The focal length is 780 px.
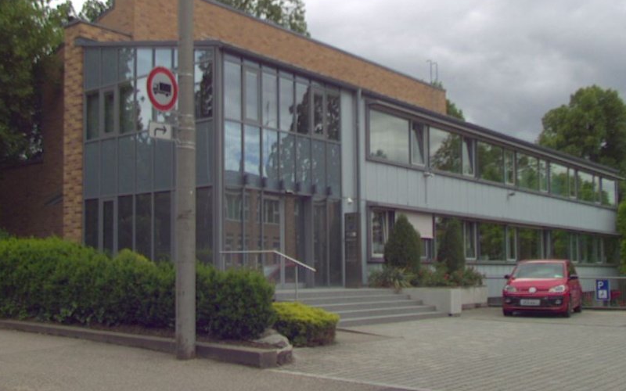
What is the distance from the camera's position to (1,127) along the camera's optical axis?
71.2 ft

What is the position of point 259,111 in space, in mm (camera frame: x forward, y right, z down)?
(19308, -1336, -2022)

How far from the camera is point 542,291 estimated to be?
797 inches

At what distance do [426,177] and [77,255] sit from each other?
15.6 meters

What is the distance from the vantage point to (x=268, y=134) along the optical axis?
1958 centimetres

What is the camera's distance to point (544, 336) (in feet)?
48.7

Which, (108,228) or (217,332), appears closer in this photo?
(217,332)

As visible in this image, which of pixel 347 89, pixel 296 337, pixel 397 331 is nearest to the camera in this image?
pixel 296 337

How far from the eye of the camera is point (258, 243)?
19.1 m

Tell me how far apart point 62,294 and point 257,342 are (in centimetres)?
405

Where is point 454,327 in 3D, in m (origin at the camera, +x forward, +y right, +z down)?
(16.66, 2.92, 2.69)

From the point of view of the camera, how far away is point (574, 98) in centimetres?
6016

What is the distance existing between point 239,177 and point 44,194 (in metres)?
9.48

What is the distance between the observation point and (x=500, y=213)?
31.1 m

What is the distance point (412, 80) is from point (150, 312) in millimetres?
26880

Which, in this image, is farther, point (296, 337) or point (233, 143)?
point (233, 143)

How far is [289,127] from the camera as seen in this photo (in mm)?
20306

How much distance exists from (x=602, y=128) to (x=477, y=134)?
105ft

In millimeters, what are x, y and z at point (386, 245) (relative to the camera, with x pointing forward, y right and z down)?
(26418, 2423, 1658)

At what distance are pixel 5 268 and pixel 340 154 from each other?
35.4 ft

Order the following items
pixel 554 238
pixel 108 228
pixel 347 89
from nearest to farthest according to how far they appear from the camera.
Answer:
pixel 108 228
pixel 347 89
pixel 554 238

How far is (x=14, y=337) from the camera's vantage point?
11.5 metres

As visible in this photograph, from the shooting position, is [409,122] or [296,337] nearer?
[296,337]
